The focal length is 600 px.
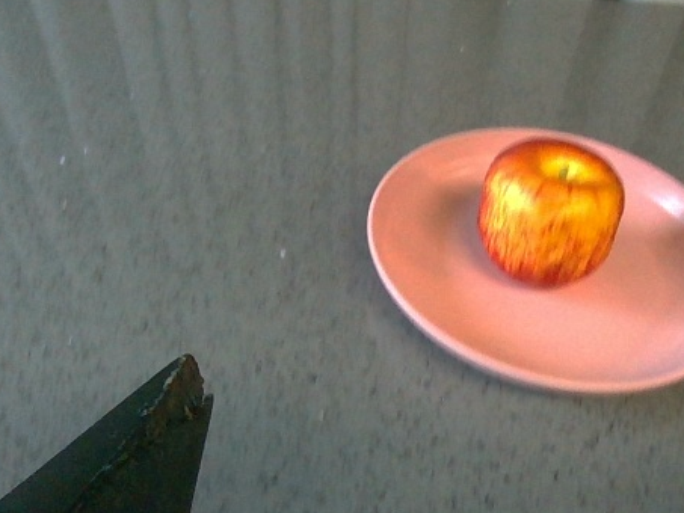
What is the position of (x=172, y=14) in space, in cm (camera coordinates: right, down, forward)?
(-16.0, -23.0, 57.7)

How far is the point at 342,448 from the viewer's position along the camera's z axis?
25.1 centimetres

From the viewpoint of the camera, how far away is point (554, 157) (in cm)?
28.7

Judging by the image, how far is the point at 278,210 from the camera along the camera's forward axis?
363 millimetres

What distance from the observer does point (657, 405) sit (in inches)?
10.36

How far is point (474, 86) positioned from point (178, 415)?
17.39 inches

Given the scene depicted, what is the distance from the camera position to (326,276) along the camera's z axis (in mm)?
322

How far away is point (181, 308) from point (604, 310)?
214 mm

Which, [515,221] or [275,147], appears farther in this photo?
[275,147]

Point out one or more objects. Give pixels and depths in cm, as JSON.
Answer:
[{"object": "apple", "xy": [550, 208], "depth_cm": 26.5}]

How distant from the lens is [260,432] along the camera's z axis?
258 millimetres

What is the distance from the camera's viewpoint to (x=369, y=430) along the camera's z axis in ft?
0.843

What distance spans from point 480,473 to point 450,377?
0.046 m

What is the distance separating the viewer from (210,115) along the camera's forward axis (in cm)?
44.3

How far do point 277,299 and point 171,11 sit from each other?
0.396m

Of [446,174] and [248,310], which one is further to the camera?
[446,174]

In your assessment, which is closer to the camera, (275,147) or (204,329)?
(204,329)

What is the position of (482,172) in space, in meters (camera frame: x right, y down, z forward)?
(0.088, -0.052, 0.369)
